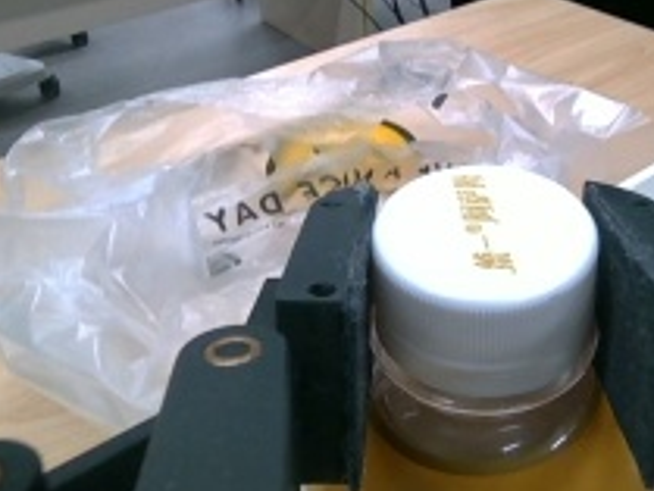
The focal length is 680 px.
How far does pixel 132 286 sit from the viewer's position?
274 millimetres

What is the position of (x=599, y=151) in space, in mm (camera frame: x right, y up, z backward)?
(141, 48, -336)

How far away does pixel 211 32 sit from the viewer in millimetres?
2138

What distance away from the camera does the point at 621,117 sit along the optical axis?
0.332m

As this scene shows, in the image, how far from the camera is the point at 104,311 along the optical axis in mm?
262

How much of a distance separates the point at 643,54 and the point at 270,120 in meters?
0.352

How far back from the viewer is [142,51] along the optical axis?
2064 millimetres

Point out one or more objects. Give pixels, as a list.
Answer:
- white cap (486, 251)

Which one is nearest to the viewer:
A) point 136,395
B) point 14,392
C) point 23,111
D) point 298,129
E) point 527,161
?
point 136,395

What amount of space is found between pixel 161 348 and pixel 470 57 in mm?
241

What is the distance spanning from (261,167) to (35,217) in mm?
138

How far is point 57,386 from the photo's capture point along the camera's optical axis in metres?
0.241

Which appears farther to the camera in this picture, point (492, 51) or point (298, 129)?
point (492, 51)

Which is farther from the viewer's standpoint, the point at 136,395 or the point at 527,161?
the point at 527,161

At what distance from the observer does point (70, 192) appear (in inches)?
12.86

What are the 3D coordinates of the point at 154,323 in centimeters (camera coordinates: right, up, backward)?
(-6.3, -2.9, -26.5)

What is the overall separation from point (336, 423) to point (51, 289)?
21.5cm

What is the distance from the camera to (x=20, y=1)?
4.399 feet
